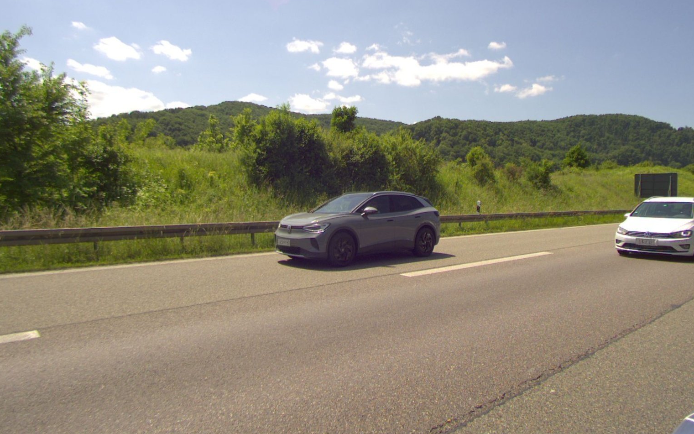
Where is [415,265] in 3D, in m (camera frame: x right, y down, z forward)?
(1.45, 0.99, 9.69)

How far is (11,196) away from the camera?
44.4 ft

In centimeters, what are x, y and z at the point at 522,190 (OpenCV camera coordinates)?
(1219, -175, 3172)

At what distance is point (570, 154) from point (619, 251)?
73707mm

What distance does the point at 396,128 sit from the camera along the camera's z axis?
1007 inches

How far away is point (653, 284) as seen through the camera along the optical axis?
7.95 m

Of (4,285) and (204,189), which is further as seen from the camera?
(204,189)

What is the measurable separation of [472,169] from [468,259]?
67.5ft

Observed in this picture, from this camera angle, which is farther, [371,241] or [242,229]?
[242,229]

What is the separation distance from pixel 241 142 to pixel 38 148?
7.48 m

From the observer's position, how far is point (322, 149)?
71.4 feet

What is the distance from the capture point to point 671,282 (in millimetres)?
8204

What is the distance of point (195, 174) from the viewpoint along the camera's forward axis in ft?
60.9

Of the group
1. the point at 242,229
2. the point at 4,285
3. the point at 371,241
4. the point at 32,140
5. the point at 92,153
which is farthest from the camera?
the point at 92,153

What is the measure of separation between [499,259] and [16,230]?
34.3ft

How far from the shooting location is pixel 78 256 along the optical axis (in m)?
9.60

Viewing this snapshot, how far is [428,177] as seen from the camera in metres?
27.0

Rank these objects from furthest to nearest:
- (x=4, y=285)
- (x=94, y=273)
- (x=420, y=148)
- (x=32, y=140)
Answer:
(x=420, y=148)
(x=32, y=140)
(x=94, y=273)
(x=4, y=285)

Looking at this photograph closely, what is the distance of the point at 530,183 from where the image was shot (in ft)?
110

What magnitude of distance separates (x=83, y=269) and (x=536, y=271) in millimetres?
9017

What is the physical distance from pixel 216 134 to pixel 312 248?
20478 millimetres

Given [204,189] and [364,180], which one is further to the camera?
[364,180]

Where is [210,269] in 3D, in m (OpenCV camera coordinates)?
(-2.75, 1.01, 9.10)
